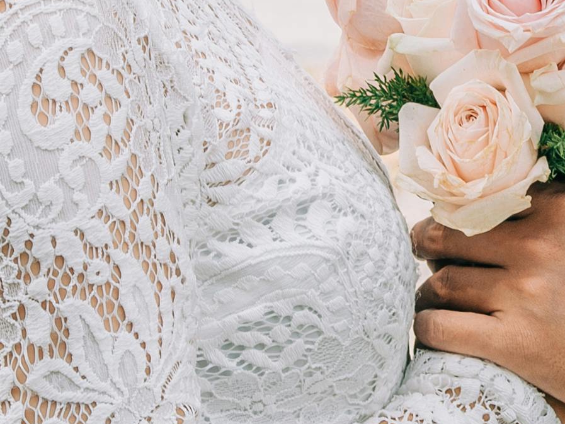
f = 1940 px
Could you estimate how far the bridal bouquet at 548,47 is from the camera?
It's roughly 84.5 centimeters from the lens.
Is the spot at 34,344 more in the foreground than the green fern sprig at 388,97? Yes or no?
Yes.
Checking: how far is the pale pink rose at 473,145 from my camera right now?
I'd estimate 84.7 centimeters.
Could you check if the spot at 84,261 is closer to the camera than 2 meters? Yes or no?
Yes.
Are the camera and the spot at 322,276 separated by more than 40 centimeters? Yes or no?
Yes.
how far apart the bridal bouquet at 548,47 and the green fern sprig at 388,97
They're about 8.8 centimeters apart.
